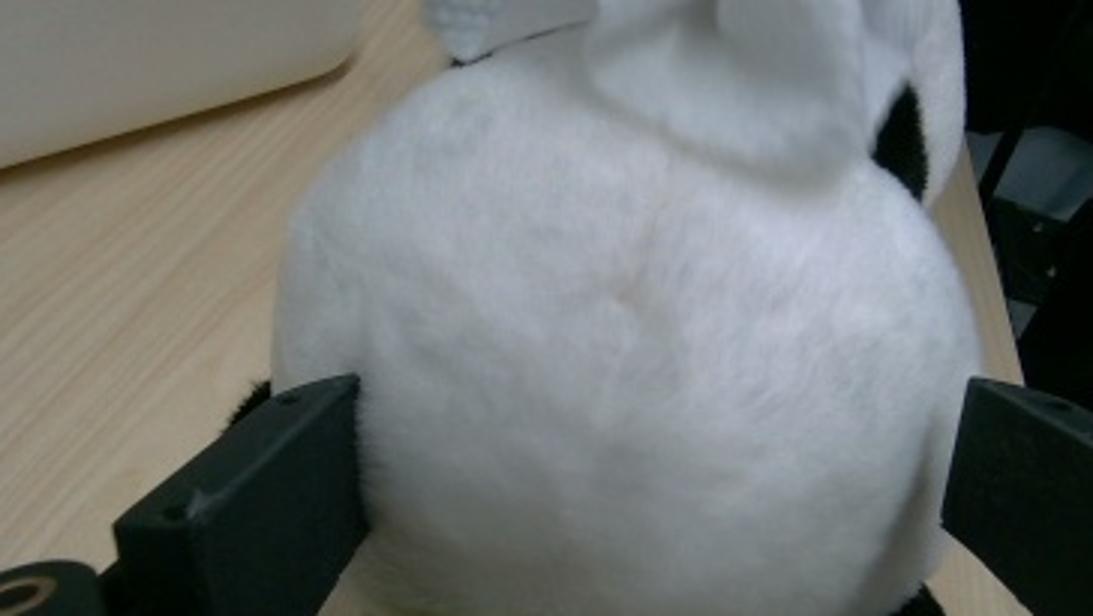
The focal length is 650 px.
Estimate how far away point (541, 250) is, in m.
0.085
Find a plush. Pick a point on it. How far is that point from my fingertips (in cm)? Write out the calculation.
Where the fingertips would meet: pixel (659, 398), depth: about 11.2 cm
Plush: pixel (620, 274), depth: about 8.4 cm
Ahead = object depth - fingertip depth = 8.4 - 11.2 = -2.8 cm
Right of the fingertips: about -0.8 cm
Down from the fingertips: about -1.8 cm
Distance = sqrt(ahead^2 + right^2 + down^2) = sqrt((-2.8)^2 + (-0.8)^2 + (-1.8)^2) = 3.4 cm
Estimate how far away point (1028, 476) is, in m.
0.074
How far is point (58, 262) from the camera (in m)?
0.204
